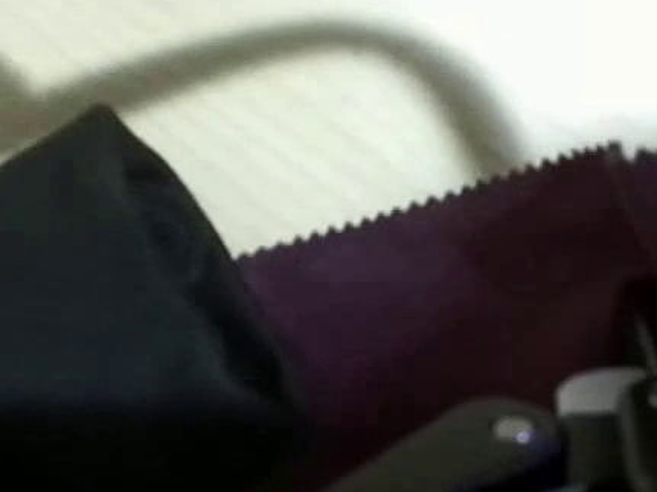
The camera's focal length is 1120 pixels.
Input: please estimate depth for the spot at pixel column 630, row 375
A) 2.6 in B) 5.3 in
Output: B
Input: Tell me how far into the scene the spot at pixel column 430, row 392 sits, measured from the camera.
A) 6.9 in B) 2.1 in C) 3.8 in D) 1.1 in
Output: A
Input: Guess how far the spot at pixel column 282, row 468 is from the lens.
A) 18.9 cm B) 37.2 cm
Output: A
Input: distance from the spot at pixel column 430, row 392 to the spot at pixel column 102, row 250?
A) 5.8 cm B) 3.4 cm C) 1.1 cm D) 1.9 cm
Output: A
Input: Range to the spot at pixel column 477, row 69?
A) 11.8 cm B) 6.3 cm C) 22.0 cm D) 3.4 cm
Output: C
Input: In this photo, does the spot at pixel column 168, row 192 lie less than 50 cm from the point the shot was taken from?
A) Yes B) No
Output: A
